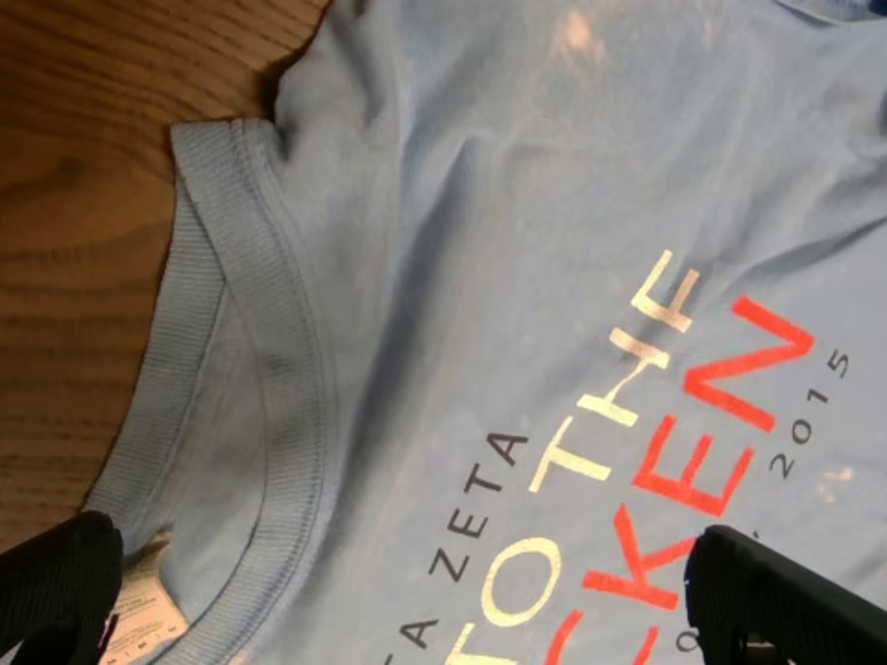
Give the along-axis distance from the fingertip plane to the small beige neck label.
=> Roughly 4.9 cm.
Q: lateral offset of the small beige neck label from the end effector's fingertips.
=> 7.4 cm to the left.
